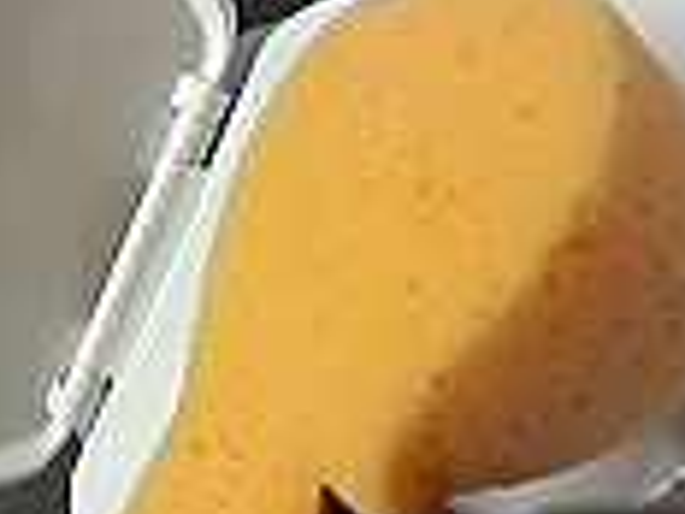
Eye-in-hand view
The distance separating the surface at column 97, row 38 and the surface at column 203, row 180 is roughly 8.3 cm.
As the crow flies, the surface at column 38, row 398 to the surface at column 14, row 351 is 3.5 cm.
The range from the camera to the surface at column 97, row 38 is 23.3 cm.
The distance separating the surface at column 144, row 121 and the surface at column 191, row 26 is roughly 5.3 cm.
From the viewpoint of this photo, the surface at column 203, row 180 is 26.8 cm away.
Looking through the camera, the surface at column 191, row 26 is about 25.6 cm away.
Measured from the camera, the surface at column 38, row 398 is 27.8 cm away.
